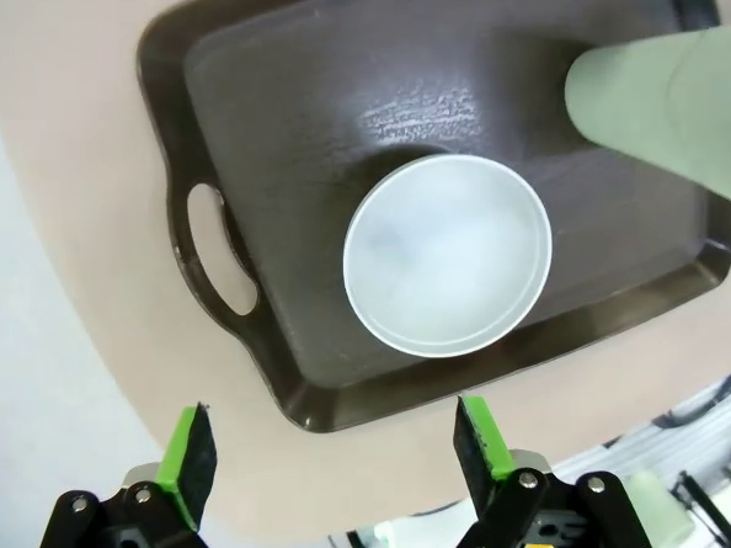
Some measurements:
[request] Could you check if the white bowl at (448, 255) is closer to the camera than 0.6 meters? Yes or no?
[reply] yes
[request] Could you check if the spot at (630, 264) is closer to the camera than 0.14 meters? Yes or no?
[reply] no
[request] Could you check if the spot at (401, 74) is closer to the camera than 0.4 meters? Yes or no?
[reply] yes
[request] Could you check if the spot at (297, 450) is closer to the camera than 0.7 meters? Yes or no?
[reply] yes
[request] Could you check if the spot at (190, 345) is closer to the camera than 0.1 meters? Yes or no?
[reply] no
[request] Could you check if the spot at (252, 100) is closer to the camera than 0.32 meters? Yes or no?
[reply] yes
